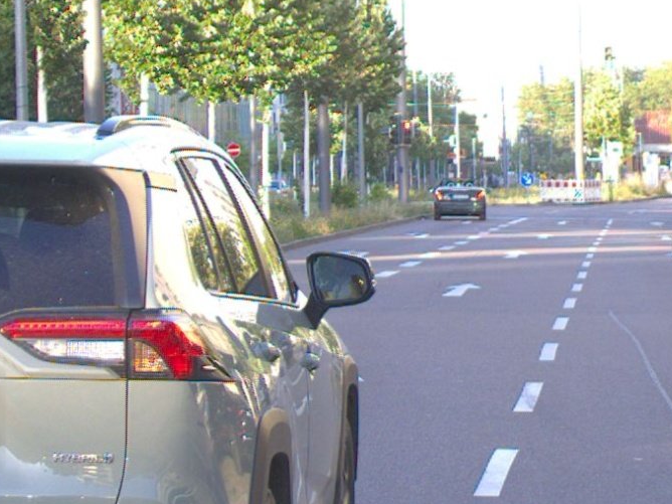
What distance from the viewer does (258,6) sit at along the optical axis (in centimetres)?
6672

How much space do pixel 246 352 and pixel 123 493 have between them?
113 centimetres

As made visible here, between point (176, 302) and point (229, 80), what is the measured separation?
4981cm

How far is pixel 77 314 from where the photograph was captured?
7567 millimetres

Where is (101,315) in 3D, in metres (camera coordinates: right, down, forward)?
(-0.52, 0.14, 7.67)

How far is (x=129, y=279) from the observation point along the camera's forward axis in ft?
25.3

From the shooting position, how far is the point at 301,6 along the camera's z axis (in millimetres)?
67041

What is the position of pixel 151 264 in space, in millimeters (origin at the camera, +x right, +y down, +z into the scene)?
(-424, 27, 7920)

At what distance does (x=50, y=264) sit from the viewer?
7715 mm

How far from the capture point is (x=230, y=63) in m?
57.7

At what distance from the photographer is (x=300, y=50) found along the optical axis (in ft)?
222

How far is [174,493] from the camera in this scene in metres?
7.53

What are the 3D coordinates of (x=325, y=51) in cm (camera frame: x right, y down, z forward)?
(-23, -445, 7722)

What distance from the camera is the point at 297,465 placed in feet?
29.1
